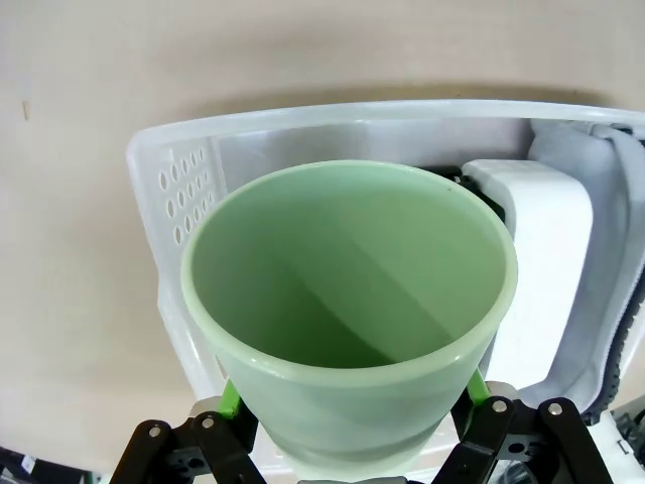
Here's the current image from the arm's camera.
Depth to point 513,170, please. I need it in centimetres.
About 16.5 centimetres.

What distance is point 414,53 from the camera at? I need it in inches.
6.9 inches or so.

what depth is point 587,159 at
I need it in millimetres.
143 millimetres or so.

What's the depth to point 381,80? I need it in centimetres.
Close to 18.2 centimetres.

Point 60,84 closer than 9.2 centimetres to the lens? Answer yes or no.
No.

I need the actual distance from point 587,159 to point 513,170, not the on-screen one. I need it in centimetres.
Looks like 4.0 centimetres.

